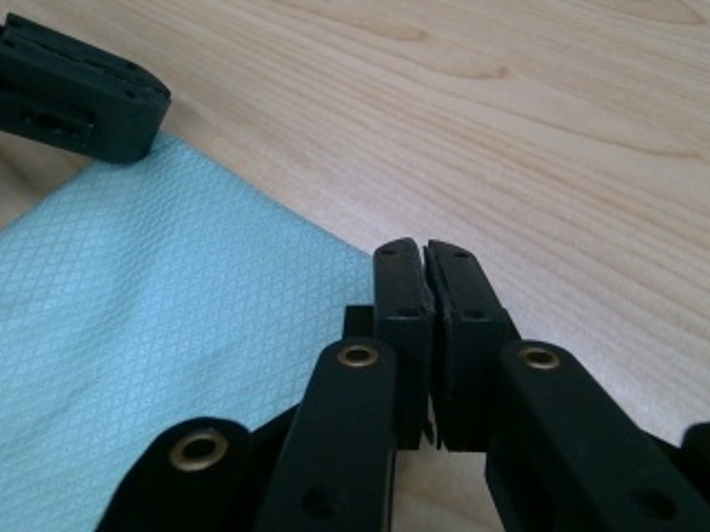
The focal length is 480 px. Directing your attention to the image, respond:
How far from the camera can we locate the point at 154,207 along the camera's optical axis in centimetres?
14.5

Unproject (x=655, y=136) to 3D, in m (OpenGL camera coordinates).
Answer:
(0.093, 0.040, -0.144)

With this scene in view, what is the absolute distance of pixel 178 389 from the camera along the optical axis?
0.396 ft

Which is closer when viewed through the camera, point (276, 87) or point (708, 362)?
point (708, 362)

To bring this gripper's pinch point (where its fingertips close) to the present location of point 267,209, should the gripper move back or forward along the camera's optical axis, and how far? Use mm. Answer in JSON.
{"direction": "forward", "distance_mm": 31}

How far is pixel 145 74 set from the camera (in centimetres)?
14.4

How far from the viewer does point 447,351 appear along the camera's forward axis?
0.073 meters

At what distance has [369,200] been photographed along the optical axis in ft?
0.465

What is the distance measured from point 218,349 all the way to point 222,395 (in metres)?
0.012

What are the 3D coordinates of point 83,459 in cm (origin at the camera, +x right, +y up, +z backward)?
(-6.3, -4.5, -11.5)

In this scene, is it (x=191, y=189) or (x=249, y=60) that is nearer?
(x=191, y=189)

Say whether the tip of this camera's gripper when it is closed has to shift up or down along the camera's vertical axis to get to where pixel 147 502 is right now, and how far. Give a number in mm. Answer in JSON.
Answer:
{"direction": "down", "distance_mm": 17}

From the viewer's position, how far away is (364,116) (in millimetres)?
157

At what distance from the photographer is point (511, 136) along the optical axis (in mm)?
148

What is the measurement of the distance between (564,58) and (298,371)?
0.450 ft

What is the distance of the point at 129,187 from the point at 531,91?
0.428 ft

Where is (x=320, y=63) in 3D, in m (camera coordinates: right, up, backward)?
(-0.012, 0.071, -0.170)

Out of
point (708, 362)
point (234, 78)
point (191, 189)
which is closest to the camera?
point (708, 362)

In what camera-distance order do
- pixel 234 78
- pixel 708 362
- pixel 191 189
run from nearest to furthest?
1. pixel 708 362
2. pixel 191 189
3. pixel 234 78

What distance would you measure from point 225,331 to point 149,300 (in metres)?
0.024

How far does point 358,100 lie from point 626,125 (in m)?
0.086

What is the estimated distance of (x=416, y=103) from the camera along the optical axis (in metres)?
0.158

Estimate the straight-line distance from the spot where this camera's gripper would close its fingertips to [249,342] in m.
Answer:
0.045

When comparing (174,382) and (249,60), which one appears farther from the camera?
(249,60)

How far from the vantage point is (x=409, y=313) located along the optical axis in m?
0.073

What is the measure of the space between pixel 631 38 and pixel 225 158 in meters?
0.146

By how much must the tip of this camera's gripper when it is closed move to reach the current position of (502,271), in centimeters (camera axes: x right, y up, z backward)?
(2.5, 0.5, -1.6)
